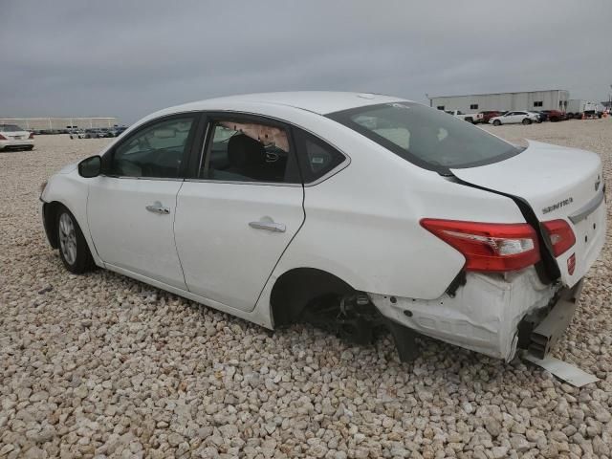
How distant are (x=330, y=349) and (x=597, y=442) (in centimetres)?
144

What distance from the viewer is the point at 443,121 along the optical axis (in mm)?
3051

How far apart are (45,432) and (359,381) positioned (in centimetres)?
162

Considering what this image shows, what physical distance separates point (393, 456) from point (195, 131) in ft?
7.42

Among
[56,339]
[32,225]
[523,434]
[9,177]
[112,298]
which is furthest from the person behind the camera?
[9,177]

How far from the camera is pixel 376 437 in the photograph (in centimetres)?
223

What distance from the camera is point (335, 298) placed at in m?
2.88

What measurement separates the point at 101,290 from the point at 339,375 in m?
2.36

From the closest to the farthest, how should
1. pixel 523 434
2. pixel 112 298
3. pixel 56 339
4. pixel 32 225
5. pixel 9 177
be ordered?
1. pixel 523 434
2. pixel 56 339
3. pixel 112 298
4. pixel 32 225
5. pixel 9 177

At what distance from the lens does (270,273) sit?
269cm

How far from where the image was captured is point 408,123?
2818 mm

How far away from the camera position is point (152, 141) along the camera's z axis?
353 centimetres

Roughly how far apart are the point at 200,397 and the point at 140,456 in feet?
1.52

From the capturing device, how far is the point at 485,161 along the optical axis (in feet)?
8.25

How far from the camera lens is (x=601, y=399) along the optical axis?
2365 millimetres

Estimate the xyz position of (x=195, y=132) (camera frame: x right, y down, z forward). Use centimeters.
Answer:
(-73, -65, 313)

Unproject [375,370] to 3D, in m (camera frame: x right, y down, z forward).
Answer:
(0.40, 0.81, 2.72)

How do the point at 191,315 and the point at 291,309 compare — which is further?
the point at 191,315

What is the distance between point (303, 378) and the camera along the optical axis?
2701mm

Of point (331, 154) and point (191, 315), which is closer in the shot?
point (331, 154)

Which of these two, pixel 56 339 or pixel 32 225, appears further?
pixel 32 225

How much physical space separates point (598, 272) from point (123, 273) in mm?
3963

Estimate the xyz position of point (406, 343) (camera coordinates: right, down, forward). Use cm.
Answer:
(51, 58, 240)
